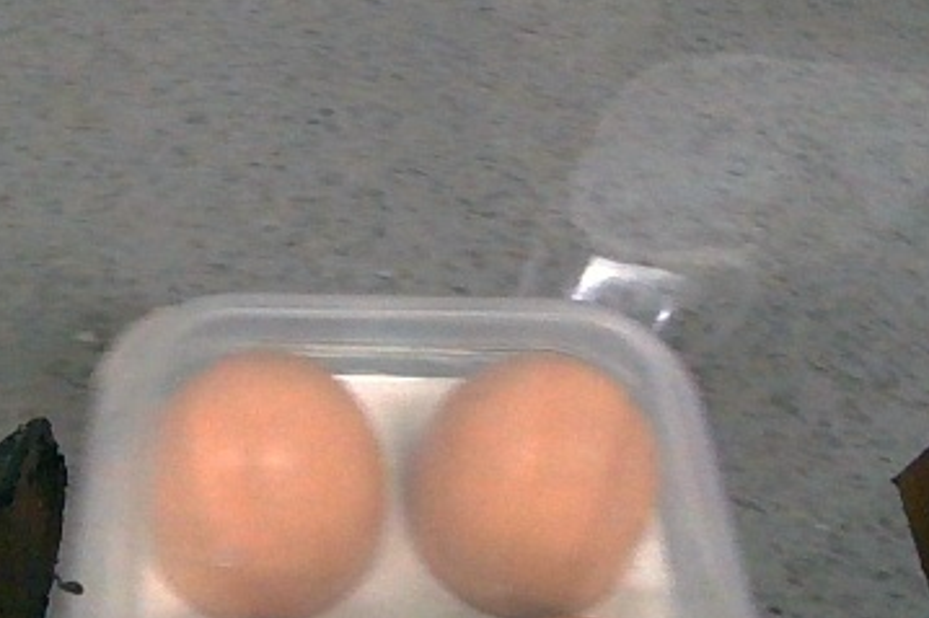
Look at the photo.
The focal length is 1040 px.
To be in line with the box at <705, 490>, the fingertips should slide 1.9 in right.
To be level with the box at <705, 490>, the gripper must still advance 2.4 in.
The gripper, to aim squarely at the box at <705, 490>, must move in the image down.
